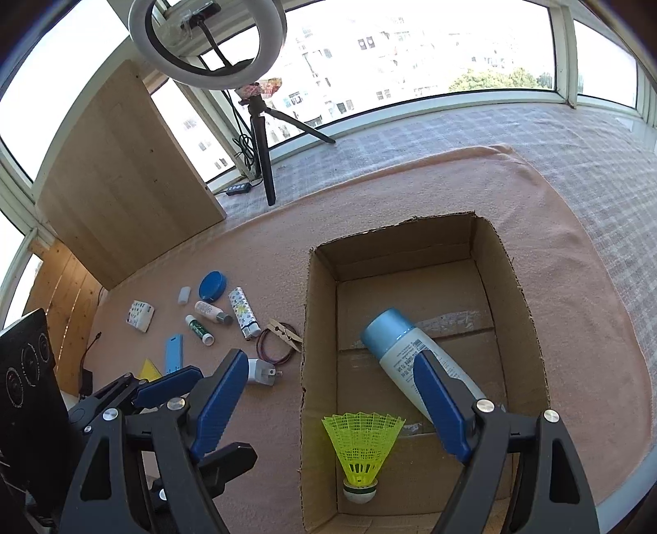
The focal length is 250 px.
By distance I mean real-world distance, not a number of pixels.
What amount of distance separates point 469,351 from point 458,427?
0.159 meters

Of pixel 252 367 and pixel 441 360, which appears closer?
pixel 441 360

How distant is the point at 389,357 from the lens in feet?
0.642

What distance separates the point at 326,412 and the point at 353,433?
0.040 meters

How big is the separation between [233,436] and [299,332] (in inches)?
5.83

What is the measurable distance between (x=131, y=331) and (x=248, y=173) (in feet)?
1.428

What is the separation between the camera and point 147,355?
0.361 meters

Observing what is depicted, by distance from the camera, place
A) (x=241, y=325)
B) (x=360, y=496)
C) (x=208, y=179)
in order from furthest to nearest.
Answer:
(x=208, y=179) > (x=241, y=325) > (x=360, y=496)

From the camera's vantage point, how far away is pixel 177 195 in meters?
0.412

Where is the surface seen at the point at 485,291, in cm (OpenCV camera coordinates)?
(15.2, 0.6, 21.6)

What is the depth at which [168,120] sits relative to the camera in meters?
0.376

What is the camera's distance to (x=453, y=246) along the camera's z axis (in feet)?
0.757

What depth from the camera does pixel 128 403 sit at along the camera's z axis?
0.119 metres

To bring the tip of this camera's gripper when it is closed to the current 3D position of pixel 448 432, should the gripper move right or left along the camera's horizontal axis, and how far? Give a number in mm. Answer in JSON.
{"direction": "right", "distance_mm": 39}

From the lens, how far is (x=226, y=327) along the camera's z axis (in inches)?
12.58

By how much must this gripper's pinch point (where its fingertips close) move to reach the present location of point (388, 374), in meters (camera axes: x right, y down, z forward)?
(0.048, 0.039, 0.070)

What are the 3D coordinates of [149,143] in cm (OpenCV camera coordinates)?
(-33.2, -26.1, 32.2)

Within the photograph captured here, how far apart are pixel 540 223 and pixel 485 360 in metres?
0.189

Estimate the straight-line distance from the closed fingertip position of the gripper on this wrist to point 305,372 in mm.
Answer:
65

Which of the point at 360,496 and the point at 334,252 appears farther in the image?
the point at 334,252

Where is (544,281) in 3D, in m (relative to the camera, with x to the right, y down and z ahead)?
(0.226, -0.003, 0.196)

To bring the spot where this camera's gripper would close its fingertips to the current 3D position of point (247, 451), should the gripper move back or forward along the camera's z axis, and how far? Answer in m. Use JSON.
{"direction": "back", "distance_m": 0.033}

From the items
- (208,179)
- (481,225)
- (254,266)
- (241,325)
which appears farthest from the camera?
(208,179)

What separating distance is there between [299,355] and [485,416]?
0.716ft

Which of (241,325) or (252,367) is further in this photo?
(241,325)

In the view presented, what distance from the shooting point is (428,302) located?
235 millimetres

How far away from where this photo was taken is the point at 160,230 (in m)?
0.465
